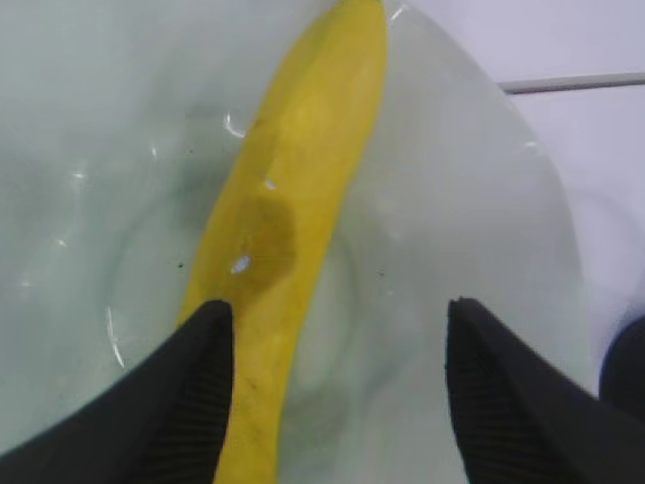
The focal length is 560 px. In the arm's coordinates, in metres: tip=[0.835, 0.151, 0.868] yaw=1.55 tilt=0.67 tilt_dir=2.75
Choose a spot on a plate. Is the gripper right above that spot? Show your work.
Plate: at (71, 189)
Going straight down, the gripper lands at: (295, 338)
Offset right in the picture ≈ -0.070 m
Offset up in the picture ≈ 0.048 m
Picture right, in the arm's axes = (cos(yaw), sin(yaw)) = (cos(1.55), sin(1.55)) = (0.021, 1.000)
Picture up, in the arm's axes = (-sin(yaw), cos(yaw)) = (-1.000, 0.021)
Move = offset right × picture right + offset up × picture up = -0.070 × (0.021, 1.000) + 0.048 × (-1.000, 0.021) = (-0.049, -0.069) m
New position = tip + move = (0.835, 0.151) + (-0.049, -0.069) = (0.786, 0.082) m
Distance to move = √((-0.049)² + (-0.069)²) = 0.085 m
Lined up (within 0.02 m)? 0.085 ≥ 0.02, so no
